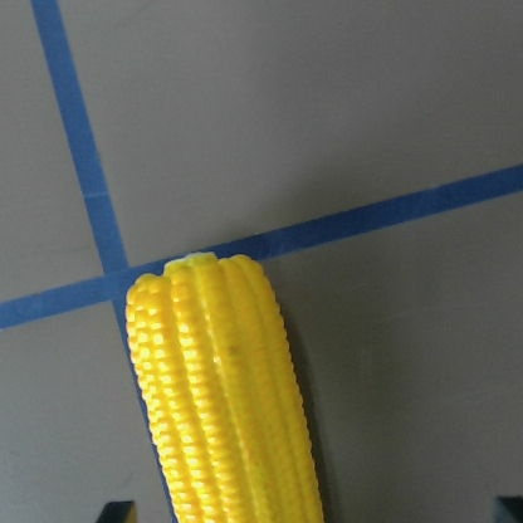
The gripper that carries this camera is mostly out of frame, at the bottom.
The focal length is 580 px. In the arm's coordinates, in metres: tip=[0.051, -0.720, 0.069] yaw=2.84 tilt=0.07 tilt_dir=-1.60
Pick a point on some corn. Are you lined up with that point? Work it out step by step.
Corn: at (209, 348)
Spot straight below the gripper: (304, 476)
Gap right in the picture ≈ -0.029 m
Gap up in the picture ≈ 0.044 m
Picture right, in the arm's axes = (cos(yaw), sin(yaw)) = (cos(2.84), sin(2.84)) = (-0.955, 0.297)
Picture up, in the arm's axes = (-sin(yaw), cos(yaw)) = (-0.297, -0.955)
Move = gap right * picture right + gap up * picture up = -0.029 * (-0.955, 0.297) + 0.044 * (-0.297, -0.955) = (0.015, -0.051) m
Target = tip + move = (0.051, -0.720) + (0.015, -0.051) = (0.066, -0.771) m
Length of the move = sqrt(0.015^2 + (-0.051)^2) = 0.053 m
Lined up (within 0.02 m)? 0.053 >= 0.02, so no
